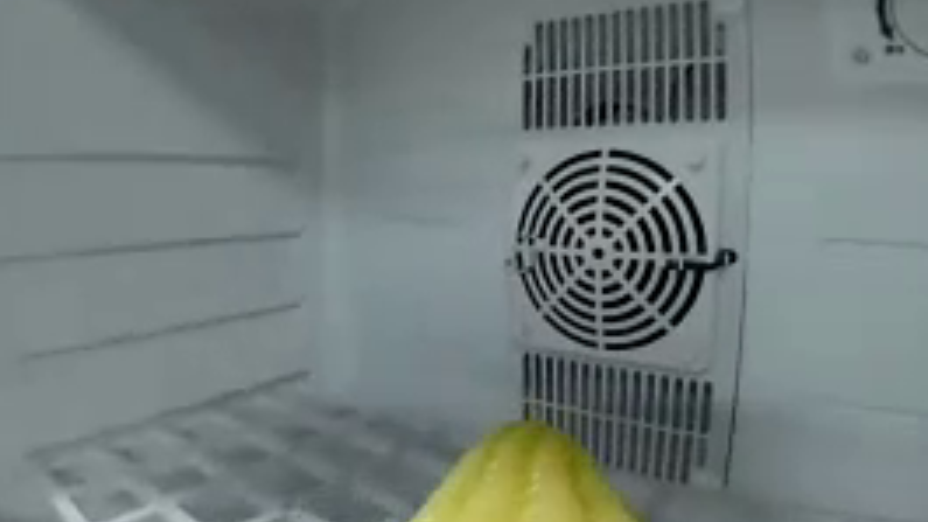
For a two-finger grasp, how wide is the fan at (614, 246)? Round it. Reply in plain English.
The width of the fan at (614, 246) is 3 inches.
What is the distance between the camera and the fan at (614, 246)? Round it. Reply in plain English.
From the viewpoint of this photo, the fan at (614, 246) is 8 inches away.
